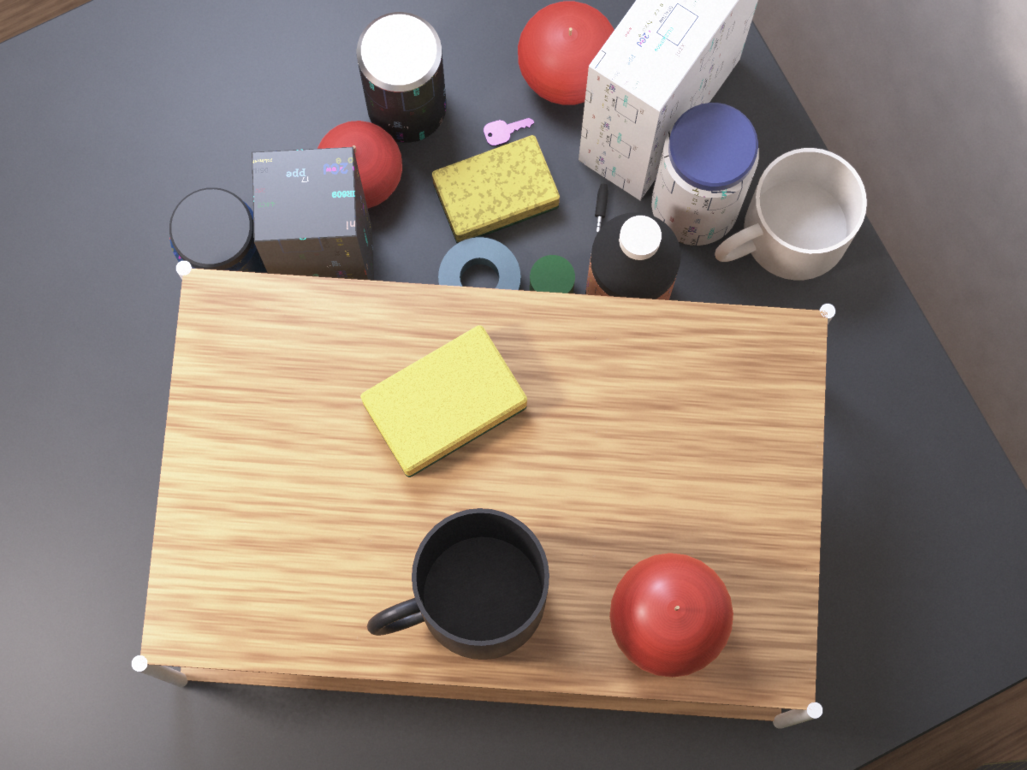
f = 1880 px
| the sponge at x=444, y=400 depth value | 4.3 ft |
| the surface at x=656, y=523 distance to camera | 4.3 ft |
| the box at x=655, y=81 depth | 4.5 ft |
